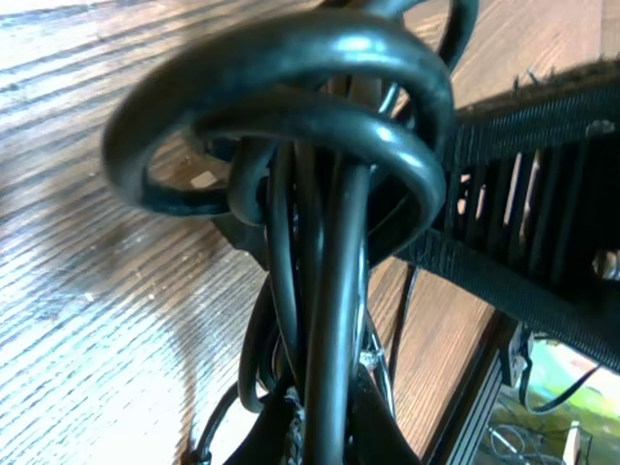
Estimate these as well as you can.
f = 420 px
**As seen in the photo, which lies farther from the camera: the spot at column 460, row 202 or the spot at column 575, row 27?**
the spot at column 575, row 27

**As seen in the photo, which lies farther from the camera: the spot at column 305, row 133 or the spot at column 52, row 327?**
the spot at column 52, row 327

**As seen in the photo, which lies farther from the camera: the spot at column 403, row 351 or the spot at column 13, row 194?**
the spot at column 403, row 351

